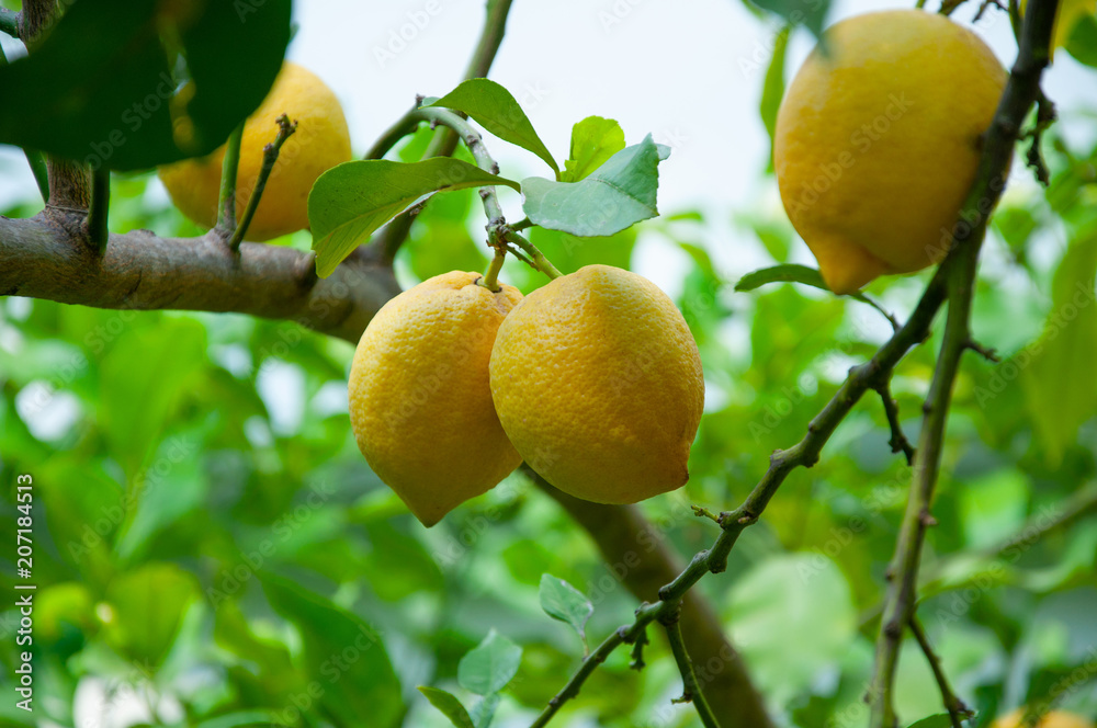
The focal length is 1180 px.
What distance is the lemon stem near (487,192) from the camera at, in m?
Around 0.417 meters.

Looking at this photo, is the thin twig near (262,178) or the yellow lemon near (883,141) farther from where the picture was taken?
The thin twig.

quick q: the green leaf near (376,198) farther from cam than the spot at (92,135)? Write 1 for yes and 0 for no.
1

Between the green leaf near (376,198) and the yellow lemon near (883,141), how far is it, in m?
Around 0.160 meters.

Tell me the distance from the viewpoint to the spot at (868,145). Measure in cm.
Around 35.3 centimeters.

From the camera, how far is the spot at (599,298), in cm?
Around 37.5 centimeters.

